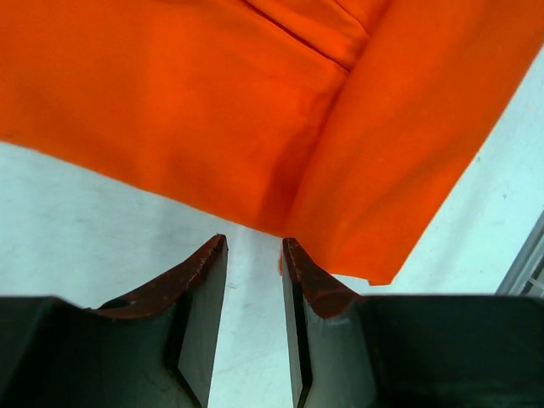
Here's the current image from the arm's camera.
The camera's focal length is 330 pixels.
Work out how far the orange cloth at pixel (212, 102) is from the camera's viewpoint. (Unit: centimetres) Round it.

17 centimetres

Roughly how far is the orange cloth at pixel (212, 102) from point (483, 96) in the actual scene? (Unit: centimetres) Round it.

13 centimetres

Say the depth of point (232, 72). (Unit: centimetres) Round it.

16 centimetres

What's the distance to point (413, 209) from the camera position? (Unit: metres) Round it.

0.18 metres

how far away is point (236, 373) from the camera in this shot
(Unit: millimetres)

249 millimetres

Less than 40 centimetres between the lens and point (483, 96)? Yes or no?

yes

